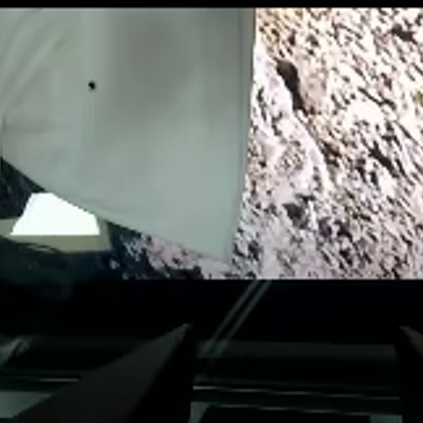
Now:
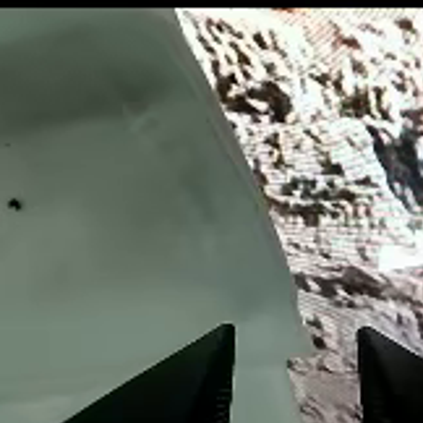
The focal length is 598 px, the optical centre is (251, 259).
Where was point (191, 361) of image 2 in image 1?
on the gripper
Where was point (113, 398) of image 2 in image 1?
on the gripper
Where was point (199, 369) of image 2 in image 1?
on the gripper
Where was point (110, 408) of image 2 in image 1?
on the gripper
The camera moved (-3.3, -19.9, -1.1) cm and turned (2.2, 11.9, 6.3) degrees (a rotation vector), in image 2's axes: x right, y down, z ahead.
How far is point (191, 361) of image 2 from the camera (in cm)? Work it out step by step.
In image 1: it moves with the camera, so can't triangulate
Depth ~ 14.1 cm
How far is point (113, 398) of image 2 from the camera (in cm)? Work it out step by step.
In image 1: it moves with the camera, so can't triangulate
Depth ~ 12.1 cm
